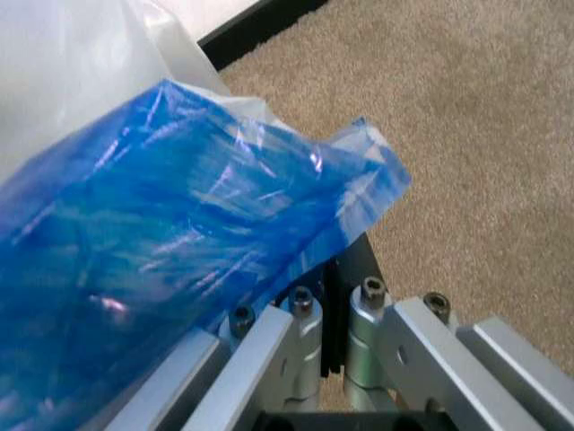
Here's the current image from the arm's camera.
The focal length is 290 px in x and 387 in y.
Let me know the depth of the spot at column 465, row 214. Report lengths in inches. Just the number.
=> 12.1
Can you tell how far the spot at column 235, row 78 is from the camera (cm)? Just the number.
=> 45.8
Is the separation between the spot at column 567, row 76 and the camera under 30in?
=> Yes
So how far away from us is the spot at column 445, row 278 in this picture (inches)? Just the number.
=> 11.6
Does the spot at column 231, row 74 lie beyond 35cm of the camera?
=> Yes
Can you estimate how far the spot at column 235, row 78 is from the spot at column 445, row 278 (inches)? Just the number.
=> 14.1
